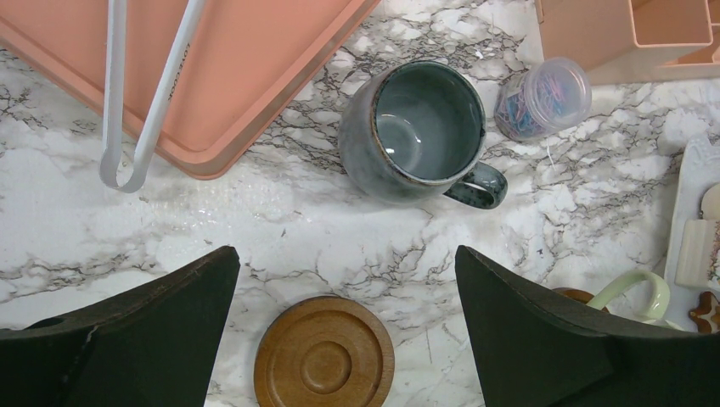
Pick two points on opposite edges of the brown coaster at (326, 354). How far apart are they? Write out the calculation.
True size ≈ 10.5 cm
Opposite edges: (258, 351), (393, 351)
Size in pixels = 393 - 258 = 135 px
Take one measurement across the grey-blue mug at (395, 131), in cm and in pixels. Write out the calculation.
True size ≈ 9.7 cm
Opposite edges: (339, 128), (484, 136)
Size in pixels = √((484 - 339)² + (136 - 128)²) = 145 px
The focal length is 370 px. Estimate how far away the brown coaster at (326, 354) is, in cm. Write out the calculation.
Distance = focal length × true size / size in pixels = 370 × 10.5 / 135 = 28.8 cm
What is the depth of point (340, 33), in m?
0.28
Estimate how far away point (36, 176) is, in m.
0.25
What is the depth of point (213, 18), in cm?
26.6
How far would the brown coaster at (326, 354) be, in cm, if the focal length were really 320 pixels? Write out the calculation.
Distance = focal length × true size / size in pixels = 320 × 10.5 / 135 = 24.9 cm
